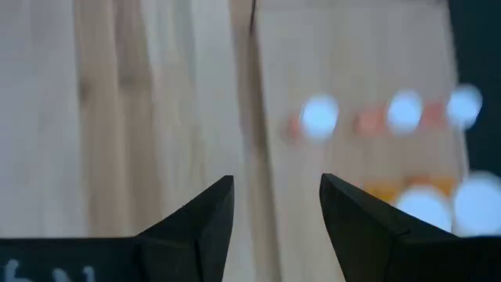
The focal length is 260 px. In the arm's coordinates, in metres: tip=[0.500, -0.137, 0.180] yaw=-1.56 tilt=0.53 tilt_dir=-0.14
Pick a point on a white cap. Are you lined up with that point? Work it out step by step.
White cap: pixel (404, 113)
Spot straight below the gripper: (250, 184)
Gap right in the image ~ 0.110 m
Gap up in the image ~ 0.054 m
Image right, in the arm's axes = (cos(yaw), sin(yaw)) = (cos(-1.56), sin(-1.56)) = (0.011, -1.000)
Image up, in the arm's axes = (-sin(yaw), cos(yaw)) = (1.000, 0.011)
Move = gap right * image right + gap up * image up = 0.110 * (0.011, -1.000) + 0.054 * (1.000, 0.011) = (0.055, -0.109) m
Target = tip + move = (0.500, -0.137) + (0.055, -0.109) = (0.555, -0.246) m
Distance to move = sqrt(0.055**2 + (-0.109)**2) = 0.122 m
Lined up (within 0.02 m)? 0.122 >= 0.02, so no
